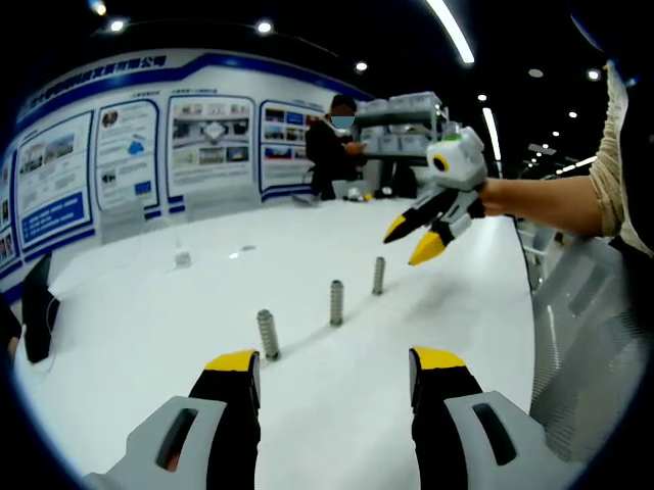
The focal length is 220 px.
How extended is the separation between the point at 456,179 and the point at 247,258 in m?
0.42

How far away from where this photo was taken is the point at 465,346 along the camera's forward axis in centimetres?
19.6

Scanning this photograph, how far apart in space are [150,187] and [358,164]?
1904 mm

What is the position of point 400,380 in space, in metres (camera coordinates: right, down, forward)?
(0.065, 0.122, 0.168)

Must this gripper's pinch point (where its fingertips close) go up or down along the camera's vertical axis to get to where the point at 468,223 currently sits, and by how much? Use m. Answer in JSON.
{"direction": "up", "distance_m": 0.090}

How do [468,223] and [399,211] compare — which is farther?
[399,211]

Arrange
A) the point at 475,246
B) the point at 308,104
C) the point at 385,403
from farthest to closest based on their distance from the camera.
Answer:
the point at 308,104, the point at 475,246, the point at 385,403

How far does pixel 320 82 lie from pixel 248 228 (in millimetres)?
2758

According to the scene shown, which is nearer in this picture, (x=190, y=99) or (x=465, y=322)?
(x=465, y=322)

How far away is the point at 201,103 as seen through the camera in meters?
1.48

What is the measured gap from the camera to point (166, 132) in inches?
52.56

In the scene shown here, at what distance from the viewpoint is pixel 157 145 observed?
1.32 metres

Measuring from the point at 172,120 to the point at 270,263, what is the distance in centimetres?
202.1

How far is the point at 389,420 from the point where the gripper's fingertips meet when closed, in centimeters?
9.0

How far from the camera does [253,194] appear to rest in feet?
3.71

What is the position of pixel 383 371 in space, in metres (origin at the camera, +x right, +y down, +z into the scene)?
(0.052, 0.117, 0.181)

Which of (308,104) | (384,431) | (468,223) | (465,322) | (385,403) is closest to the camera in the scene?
(384,431)

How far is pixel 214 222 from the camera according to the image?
0.84 meters

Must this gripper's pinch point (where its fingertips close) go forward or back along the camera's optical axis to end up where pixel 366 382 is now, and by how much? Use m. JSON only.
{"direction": "forward", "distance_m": 0.054}

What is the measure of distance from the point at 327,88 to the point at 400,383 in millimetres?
3312

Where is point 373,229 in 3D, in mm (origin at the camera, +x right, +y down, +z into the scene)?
(142, -67, 697)

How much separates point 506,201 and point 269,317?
33.7cm

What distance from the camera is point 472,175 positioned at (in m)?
0.22

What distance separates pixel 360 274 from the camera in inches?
15.20

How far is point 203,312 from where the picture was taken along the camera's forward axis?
0.26 meters

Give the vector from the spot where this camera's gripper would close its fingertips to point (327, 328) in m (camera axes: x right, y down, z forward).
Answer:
(-0.006, 0.035, 0.132)

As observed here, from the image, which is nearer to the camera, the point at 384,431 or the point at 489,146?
the point at 384,431
